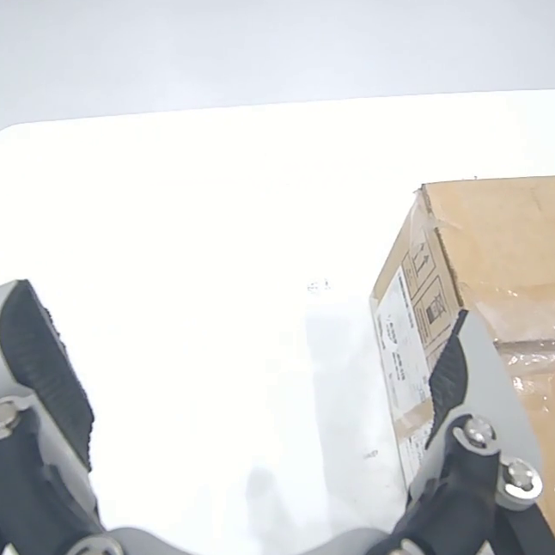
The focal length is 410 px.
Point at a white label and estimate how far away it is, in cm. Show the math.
Position in the image: (397, 329)
Endpoints: (389, 284), (412, 408)
Size in pixels = √((412 − 389)² + (408 − 284)²) = 126 px
Real size ≈ 10.0 cm
Depth = focal length × real size / size in pixels = 410 × 10.0 / 126 = 32.5 cm
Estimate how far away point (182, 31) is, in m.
1.61
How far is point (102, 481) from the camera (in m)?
0.34
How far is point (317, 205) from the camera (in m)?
0.47
